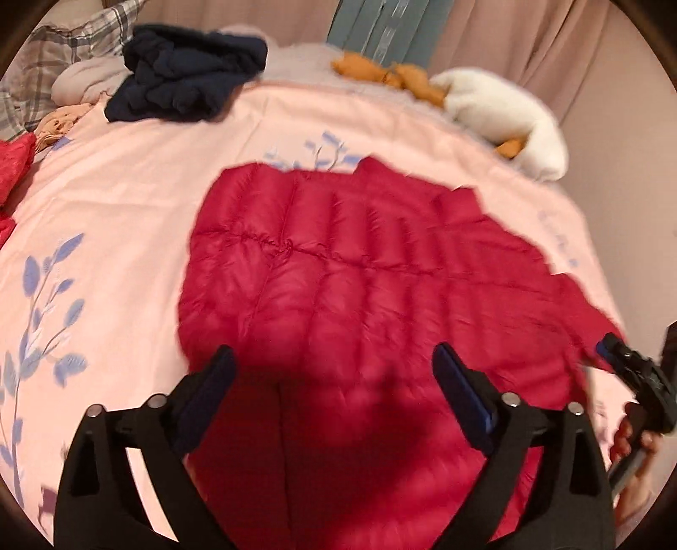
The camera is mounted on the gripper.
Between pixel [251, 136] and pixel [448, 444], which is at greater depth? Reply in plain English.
Pixel [251, 136] is further away.
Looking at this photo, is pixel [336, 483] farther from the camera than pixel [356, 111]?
no
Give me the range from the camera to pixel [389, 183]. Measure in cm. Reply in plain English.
About 30.4 centimetres from the camera.
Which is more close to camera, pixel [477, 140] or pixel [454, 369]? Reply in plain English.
Pixel [454, 369] is closer.
